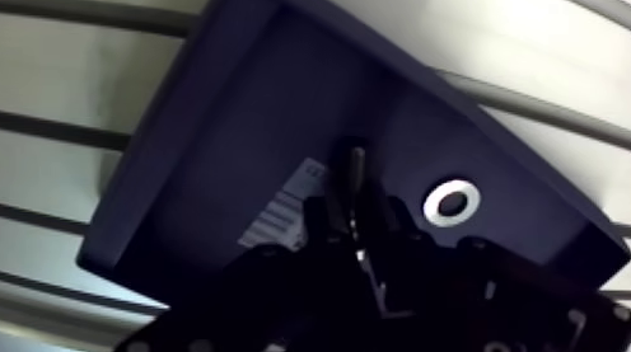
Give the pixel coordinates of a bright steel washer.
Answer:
(450, 201)

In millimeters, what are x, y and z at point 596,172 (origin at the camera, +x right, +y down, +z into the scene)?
(131, -1, 200)

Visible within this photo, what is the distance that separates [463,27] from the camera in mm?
156

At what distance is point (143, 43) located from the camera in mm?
150

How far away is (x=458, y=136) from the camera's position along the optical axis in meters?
0.175

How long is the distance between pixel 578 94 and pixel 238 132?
13.4 centimetres

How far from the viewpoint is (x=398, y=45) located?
15.8 centimetres

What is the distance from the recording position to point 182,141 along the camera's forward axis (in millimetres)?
141

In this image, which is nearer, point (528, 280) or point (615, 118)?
point (528, 280)

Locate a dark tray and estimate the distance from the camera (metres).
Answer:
(176, 128), 0.137 metres

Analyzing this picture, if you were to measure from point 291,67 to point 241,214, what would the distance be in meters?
0.063

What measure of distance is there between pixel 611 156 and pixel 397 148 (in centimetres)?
11.0

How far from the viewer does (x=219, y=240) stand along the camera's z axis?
195 millimetres

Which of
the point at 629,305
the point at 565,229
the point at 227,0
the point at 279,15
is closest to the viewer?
the point at 227,0

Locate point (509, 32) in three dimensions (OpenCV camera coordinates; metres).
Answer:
(0.069, -0.050, 0.157)

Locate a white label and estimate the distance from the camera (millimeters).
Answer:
(283, 211), 188 millimeters

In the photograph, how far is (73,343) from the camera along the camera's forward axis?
0.760 ft

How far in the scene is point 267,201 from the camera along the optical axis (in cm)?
18.5

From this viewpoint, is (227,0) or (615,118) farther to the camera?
(615,118)

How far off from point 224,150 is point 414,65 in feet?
0.235
